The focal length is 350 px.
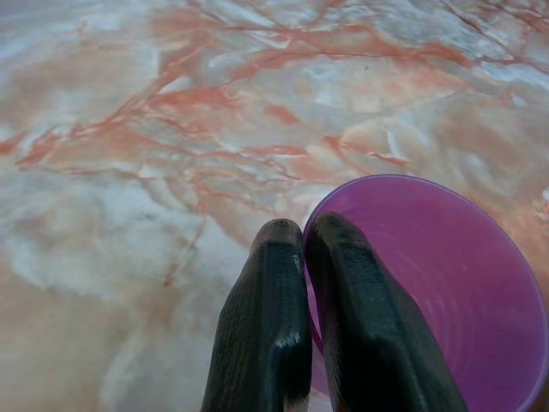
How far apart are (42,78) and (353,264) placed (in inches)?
10.89

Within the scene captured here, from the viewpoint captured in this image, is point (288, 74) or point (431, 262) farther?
point (288, 74)

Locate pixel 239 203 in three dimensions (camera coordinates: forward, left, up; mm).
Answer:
(214, 23, 2)

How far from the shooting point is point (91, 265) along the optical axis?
0.174 meters

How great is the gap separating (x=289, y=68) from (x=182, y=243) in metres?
0.202

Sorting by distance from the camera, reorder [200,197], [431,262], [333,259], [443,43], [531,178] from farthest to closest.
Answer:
[443,43]
[531,178]
[200,197]
[431,262]
[333,259]

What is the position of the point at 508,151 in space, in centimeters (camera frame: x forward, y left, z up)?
(30.3, -20.0, 4.8)

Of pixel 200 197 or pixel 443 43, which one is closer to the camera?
pixel 200 197

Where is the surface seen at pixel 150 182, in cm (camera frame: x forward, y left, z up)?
(21.2, 7.7, 1.5)

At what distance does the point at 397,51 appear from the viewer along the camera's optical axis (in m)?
0.378

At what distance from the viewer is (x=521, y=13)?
0.539 m

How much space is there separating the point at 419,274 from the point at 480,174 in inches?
7.06

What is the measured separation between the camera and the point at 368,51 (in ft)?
1.200

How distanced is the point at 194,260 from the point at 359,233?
4.71 inches

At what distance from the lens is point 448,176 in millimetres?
267

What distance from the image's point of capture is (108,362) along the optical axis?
15.0 cm

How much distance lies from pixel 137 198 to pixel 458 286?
0.554 ft

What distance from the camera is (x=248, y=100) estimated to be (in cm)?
27.7

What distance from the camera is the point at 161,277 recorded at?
0.177 metres

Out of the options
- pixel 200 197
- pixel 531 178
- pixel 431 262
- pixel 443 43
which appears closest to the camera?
pixel 431 262

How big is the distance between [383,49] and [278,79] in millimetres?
146

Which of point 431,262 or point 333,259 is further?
point 431,262

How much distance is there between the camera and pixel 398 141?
28.2 centimetres
